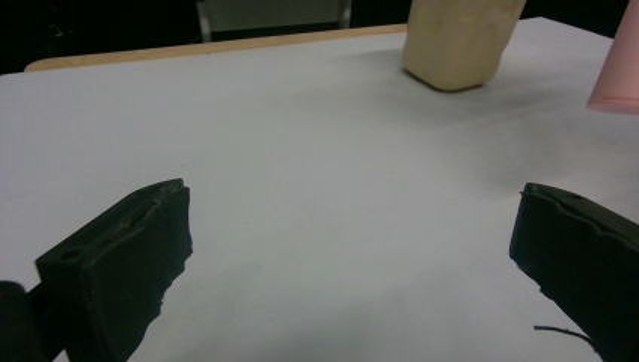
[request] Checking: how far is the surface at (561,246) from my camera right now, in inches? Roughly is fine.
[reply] ~3 inches
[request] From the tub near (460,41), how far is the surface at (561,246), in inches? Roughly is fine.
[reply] ~11 inches
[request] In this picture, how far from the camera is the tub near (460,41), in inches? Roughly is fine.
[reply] ~12 inches
